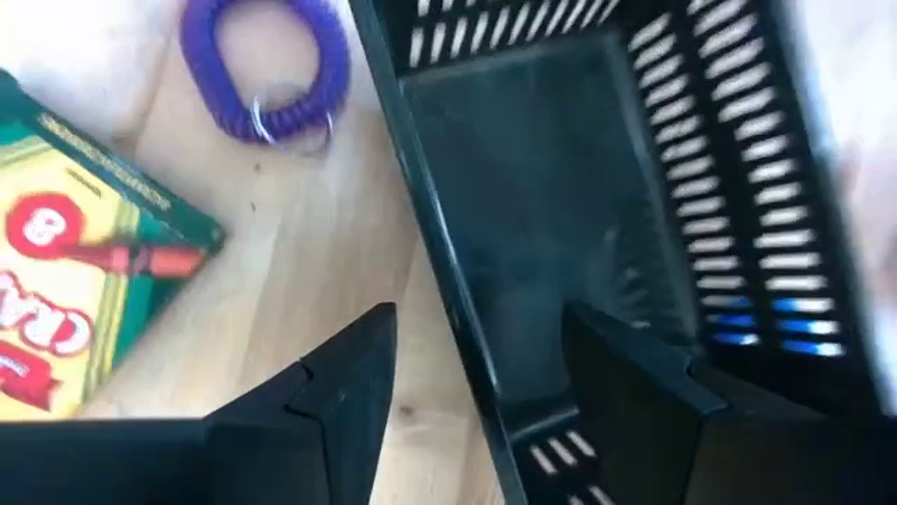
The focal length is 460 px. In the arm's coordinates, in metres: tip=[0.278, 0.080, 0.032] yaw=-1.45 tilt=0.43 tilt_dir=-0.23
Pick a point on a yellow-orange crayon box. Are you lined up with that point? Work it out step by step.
Yellow-orange crayon box: at (107, 240)
Spot straight below the gripper: (448, 307)
Error right in the picture ≈ -0.101 m
Error up in the picture ≈ 0.021 m
Picture right, in the arm's axes = (cos(yaw), sin(yaw)) = (cos(-1.45), sin(-1.45)) = (0.121, -0.993)
Picture up, in the arm's axes = (-sin(yaw), cos(yaw)) = (0.993, 0.121)
Move = error right × picture right + error up × picture up = -0.101 × (0.121, -0.993) + 0.021 × (0.993, 0.121) = (0.009, 0.103) m
Target = tip + move = (0.278, 0.080) + (0.009, 0.103) = (0.287, 0.183) m
Distance to move = √(0.009² + 0.103²) = 0.103 m
Lined up (within 0.02 m)? 0.103 ≥ 0.02, so no
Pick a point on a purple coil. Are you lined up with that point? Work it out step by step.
Purple coil: at (303, 114)
Spot straight below the gripper: (448, 307)
Error right in the picture ≈ -0.050 m
Error up in the picture ≈ 0.062 m
Picture right, in the arm's axes = (cos(yaw), sin(yaw)) = (cos(-1.45), sin(-1.45)) = (0.121, -0.993)
Picture up, in the arm's axes = (-sin(yaw), cos(yaw)) = (0.993, 0.121)
Move = error right × picture right + error up × picture up = -0.050 × (0.121, -0.993) + 0.062 × (0.993, 0.121) = (0.056, 0.057) m
Target = tip + move = (0.278, 0.080) + (0.056, 0.057) = (0.334, 0.137) m
Distance to move = √(0.056² + 0.057²) = 0.080 m
Lined up (within 0.02 m)? 0.080 ≥ 0.02, so no
